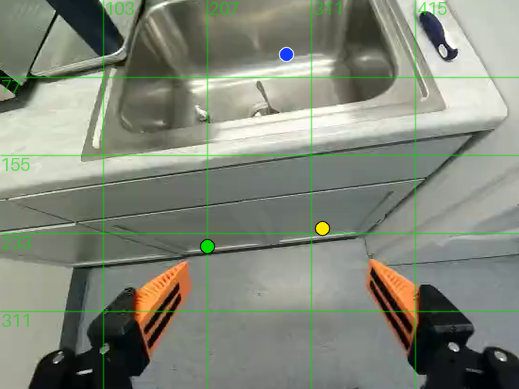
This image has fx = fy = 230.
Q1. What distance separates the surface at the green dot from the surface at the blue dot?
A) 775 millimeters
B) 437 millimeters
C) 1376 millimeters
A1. A

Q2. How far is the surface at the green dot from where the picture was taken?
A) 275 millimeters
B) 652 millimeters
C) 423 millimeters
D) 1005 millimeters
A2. D

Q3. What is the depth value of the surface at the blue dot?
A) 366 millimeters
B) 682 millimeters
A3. B

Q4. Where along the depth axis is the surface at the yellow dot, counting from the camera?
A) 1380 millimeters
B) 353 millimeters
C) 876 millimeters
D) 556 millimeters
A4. C

